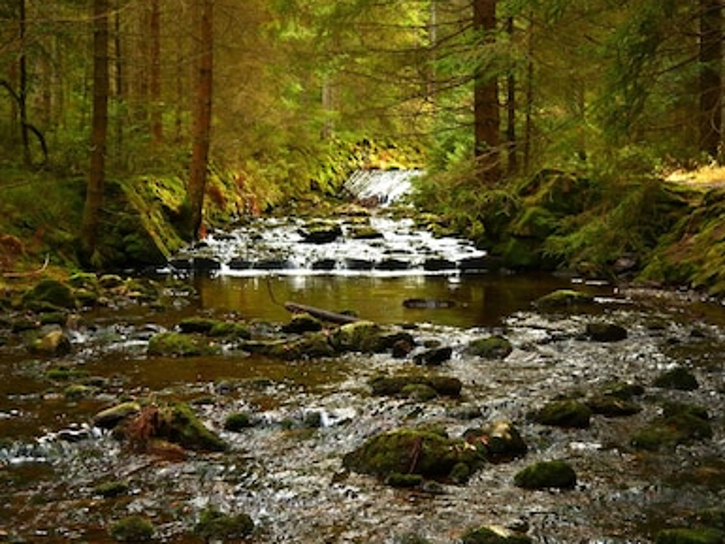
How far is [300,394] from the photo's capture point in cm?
789

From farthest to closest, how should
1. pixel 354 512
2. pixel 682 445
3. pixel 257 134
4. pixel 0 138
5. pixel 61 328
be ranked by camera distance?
pixel 257 134
pixel 0 138
pixel 61 328
pixel 682 445
pixel 354 512

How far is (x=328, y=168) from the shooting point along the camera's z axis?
40.2 meters

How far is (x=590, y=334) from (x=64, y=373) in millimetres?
6037

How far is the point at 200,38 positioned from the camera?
20.4m

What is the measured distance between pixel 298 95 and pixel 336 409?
111ft

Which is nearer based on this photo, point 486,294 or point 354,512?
point 354,512

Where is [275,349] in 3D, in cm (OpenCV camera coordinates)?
(-101, 90, 969)

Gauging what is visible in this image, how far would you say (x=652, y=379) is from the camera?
8097mm

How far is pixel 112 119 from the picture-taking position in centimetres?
1923

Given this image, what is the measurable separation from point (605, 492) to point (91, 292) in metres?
9.75

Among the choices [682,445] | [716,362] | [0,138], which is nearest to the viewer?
[682,445]

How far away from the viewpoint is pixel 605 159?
14.7 meters

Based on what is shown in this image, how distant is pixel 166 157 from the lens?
21.0 m

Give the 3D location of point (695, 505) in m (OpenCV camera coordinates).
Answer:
(2.11, 1.48, 5.15)

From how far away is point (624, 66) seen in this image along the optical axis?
8458 millimetres

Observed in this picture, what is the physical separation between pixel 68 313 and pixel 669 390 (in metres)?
8.18

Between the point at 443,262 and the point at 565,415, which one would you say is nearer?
the point at 565,415

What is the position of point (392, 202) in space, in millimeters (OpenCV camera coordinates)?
(1193, -2720, 32557)

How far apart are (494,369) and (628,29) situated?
3685mm

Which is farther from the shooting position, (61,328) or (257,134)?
(257,134)

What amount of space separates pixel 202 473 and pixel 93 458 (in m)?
0.92

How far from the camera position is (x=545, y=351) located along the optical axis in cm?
947
